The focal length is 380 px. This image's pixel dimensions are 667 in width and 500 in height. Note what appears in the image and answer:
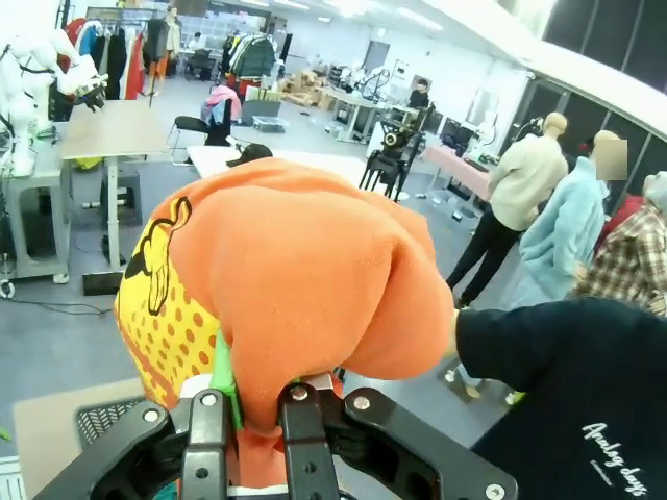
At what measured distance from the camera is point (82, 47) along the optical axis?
251.0cm

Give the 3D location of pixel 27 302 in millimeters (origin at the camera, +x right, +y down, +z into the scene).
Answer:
(-1755, 255, 1674)

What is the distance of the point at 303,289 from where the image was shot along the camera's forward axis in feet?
0.351

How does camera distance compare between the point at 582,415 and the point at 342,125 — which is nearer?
the point at 582,415

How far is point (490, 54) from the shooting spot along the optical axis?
16.686ft

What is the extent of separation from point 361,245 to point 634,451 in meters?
0.501

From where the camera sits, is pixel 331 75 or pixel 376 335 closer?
pixel 376 335

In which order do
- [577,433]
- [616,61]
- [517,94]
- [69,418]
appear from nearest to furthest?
1. [577,433]
2. [69,418]
3. [616,61]
4. [517,94]

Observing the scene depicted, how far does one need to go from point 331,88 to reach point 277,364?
6723 millimetres

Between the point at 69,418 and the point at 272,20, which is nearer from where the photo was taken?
the point at 69,418

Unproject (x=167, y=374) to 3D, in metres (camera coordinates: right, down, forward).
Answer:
(-0.082, 0.058, 0.171)

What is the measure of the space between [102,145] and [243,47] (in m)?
4.260

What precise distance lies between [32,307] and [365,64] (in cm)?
612.6

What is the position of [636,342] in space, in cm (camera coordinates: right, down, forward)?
(41.2, 11.4, 38.8)

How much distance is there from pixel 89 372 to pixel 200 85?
6301 millimetres

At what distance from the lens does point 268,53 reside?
5.132m

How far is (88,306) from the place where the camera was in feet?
6.028

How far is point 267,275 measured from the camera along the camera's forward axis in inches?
4.29

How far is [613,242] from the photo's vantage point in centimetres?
173.7

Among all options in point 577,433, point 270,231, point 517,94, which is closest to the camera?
point 270,231

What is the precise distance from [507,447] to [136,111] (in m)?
2.640

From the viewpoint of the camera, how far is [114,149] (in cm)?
162.5

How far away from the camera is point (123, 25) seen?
274.2 centimetres
